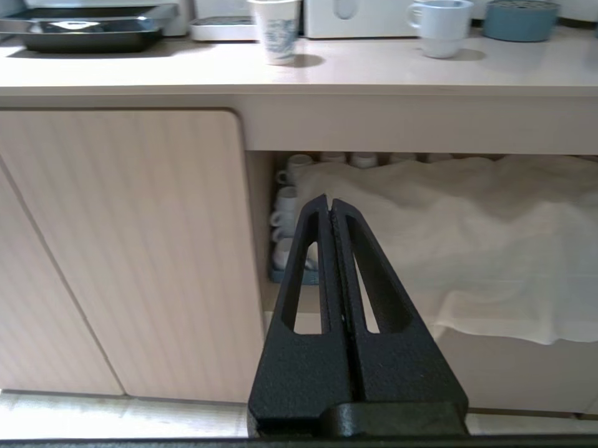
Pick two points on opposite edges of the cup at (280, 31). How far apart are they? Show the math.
Physical size ≈ 6.4 cm
Edges: (255, 31), (298, 31)
Size in pixels = 298 − 255 = 43 px
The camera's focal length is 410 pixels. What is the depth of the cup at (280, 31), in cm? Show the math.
Distance = focal length × physical size ÷ size in pixels = 410 × 6.4 ÷ 43 = 61.0 cm
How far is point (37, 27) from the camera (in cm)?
68.1
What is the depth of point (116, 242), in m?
0.762
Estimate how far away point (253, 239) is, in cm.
73.6
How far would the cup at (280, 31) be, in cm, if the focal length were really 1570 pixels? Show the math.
Distance = focal length × physical size ÷ size in pixels = 1570 × 6.4 ÷ 43 = 233.7 cm
